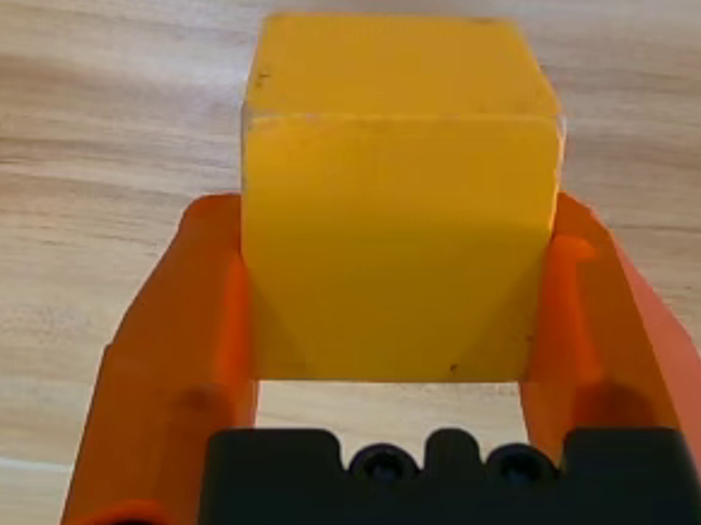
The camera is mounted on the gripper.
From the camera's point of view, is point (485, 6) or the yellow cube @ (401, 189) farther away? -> Depth comparison of the yellow cube @ (401, 189) and point (485, 6): the farther is point (485, 6).
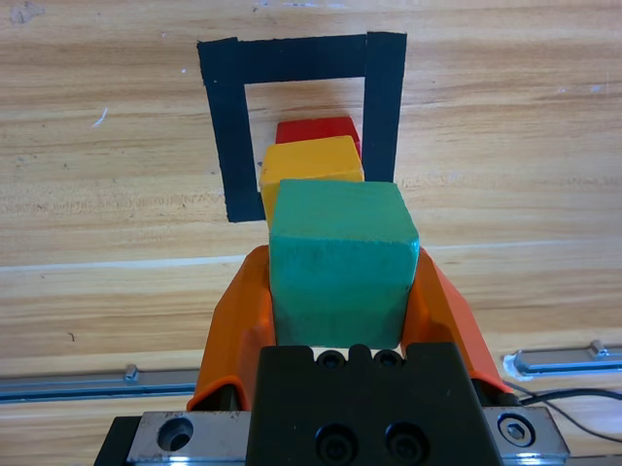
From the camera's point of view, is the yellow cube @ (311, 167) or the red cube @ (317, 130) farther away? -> Depth comparison of the red cube @ (317, 130) and the yellow cube @ (311, 167): the farther is the red cube.
